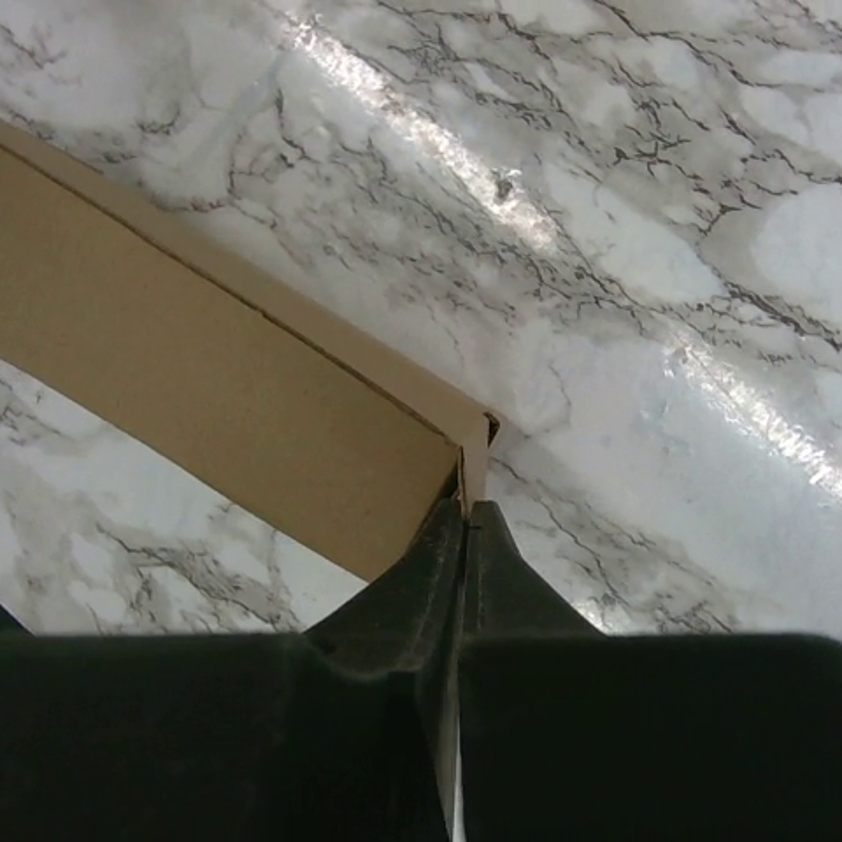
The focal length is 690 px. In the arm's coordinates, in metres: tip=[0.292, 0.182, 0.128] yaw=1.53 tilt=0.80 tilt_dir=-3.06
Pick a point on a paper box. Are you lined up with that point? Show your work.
Paper box: at (160, 342)
Spot straight below the gripper: (517, 451)
Error right in the picture ≈ -0.083 m
Error up in the picture ≈ 0.039 m
Picture right, in the arm's axes = (cos(yaw), sin(yaw)) = (cos(1.53), sin(1.53)) = (0.041, 0.999)
Picture up, in the arm's axes = (-sin(yaw), cos(yaw)) = (-0.999, 0.041)
Move = error right · picture right + error up · picture up = -0.083 · (0.041, 0.999) + 0.039 · (-0.999, 0.041) = (-0.042, -0.081) m
Target = tip + move = (0.292, 0.182) + (-0.042, -0.081) = (0.250, 0.101) m
Length of the move = √((-0.042)² + (-0.081)²) = 0.091 m
Lined up (within 0.02 m)? 0.091 ≥ 0.02, so no
